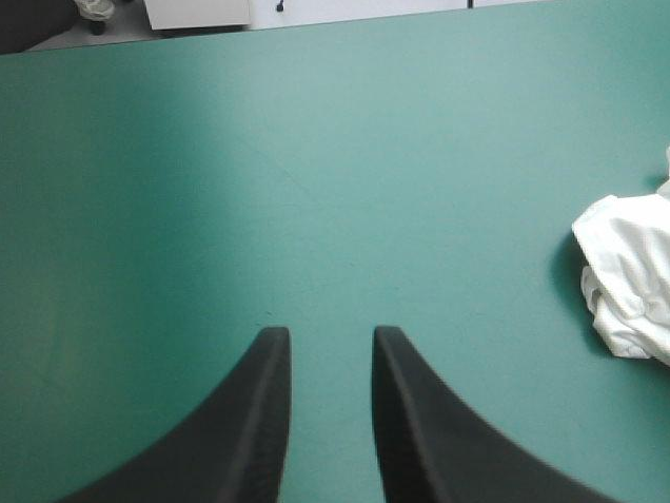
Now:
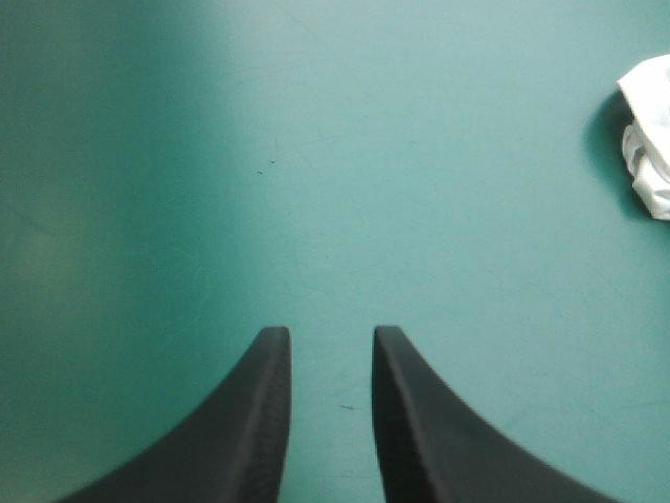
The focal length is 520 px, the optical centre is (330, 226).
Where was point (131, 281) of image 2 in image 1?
[142, 444]
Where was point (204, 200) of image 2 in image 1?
[209, 358]
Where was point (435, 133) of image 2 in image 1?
[414, 279]
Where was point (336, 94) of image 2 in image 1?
[324, 245]
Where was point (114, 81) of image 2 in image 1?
[127, 244]
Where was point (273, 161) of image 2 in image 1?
[270, 315]
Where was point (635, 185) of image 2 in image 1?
[596, 324]
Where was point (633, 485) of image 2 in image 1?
out of view
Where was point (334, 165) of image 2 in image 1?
[324, 315]
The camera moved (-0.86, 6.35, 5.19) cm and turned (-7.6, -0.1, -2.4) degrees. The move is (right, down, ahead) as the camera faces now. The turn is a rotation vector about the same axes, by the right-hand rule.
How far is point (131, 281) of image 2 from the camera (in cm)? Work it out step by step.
Match in image 1: (142, 444)
Lens distortion: small
With the camera's turn undone = (142, 444) rotated by (7.6, 0.1, 2.4) degrees = (144, 359)
Shift in y = 359 - 281 = 78 px
Pixels from centre = 359 - 226 = 133 px
Depth = (focal length × move down - pixels from centre × move ahead) / shift = (520 × 6.35 - 133 × 5.19) / 78 = (3302 - 690.27) / 78 = 2611.73 / 78 = 33.5 cm
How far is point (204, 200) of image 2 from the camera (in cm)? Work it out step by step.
Match in image 1: (209, 358)
Lens distortion: small
With the camera's turn undone = (209, 358) rotated by (7.6, 0.1, 2.4) degrees = (209, 282)
Shift in y = 282 - 200 = 82 px
Pixels from centre = 282 - 226 = 56 px
Depth = (focal length × move down - pixels from centre × move ahead) / shift = (520 × 6.35 - 56 × 5.19) / 82 = (3302 - 290.64) / 82 = 3011.36 / 82 = 36.7 cm
